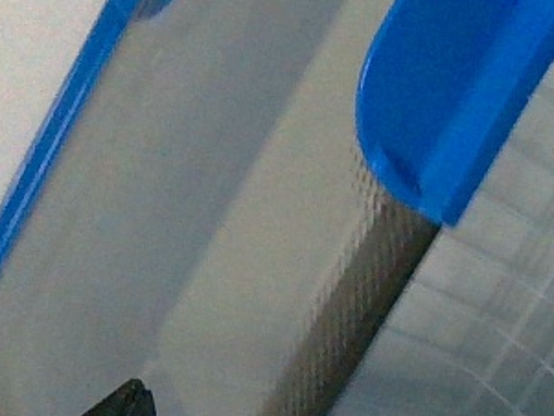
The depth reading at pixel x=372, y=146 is 0.176 m.
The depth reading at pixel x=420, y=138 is 0.178 m.
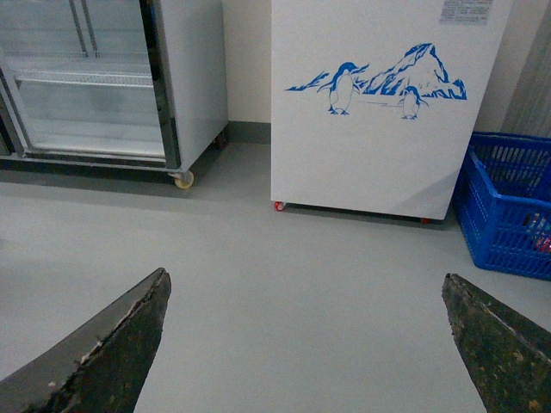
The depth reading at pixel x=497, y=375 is 0.079 m.
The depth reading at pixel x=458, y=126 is 0.794 m.
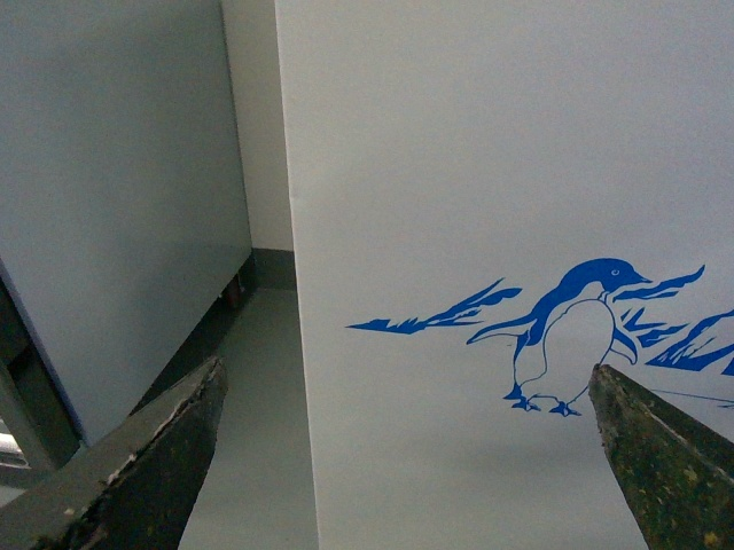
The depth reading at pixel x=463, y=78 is 0.231 m.
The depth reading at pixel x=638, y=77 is 0.220 m.
